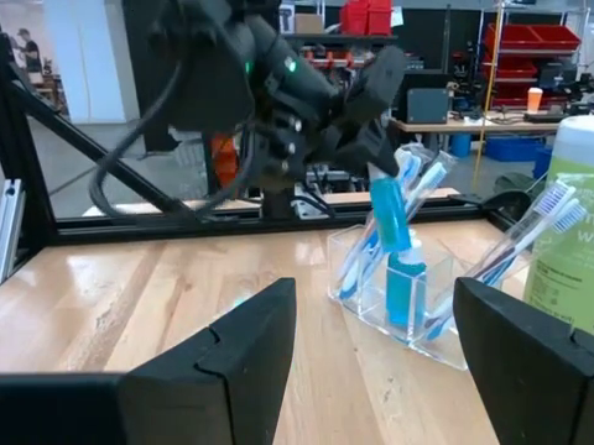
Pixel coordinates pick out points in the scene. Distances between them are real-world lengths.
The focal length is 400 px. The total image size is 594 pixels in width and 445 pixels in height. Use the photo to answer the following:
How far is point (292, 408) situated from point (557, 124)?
2.54 metres

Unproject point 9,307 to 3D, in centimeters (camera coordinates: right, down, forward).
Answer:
(-33.1, 9.8, 49.2)

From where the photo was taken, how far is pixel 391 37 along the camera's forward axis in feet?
6.72

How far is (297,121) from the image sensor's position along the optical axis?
31.3 cm

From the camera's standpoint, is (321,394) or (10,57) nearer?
(321,394)

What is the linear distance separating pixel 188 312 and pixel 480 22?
4915 millimetres

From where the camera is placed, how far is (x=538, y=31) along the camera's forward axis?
4197 millimetres

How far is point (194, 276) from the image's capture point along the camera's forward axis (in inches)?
21.24

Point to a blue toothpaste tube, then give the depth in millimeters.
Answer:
[405,293], 382 millimeters

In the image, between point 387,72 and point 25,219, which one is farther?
point 25,219

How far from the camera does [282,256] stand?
58.2cm

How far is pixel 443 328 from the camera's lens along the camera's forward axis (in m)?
0.39

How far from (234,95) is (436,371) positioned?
0.29 metres

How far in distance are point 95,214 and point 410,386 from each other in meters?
0.64

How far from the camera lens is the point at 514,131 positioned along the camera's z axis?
217.9cm

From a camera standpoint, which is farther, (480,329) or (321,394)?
(321,394)

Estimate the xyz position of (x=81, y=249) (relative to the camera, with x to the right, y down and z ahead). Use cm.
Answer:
(-32.4, 4.0, 63.4)

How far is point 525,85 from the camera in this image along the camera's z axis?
405.3cm
